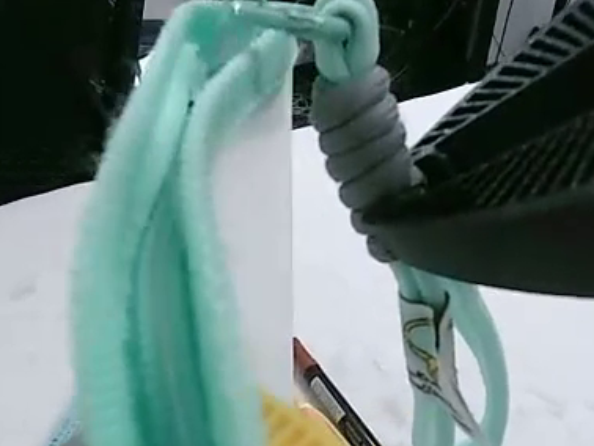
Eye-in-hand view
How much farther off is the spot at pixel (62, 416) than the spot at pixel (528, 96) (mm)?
187 millimetres
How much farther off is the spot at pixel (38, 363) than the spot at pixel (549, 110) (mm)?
216 millimetres
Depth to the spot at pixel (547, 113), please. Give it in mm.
133 millimetres
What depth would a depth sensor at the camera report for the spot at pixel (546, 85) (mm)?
131 millimetres
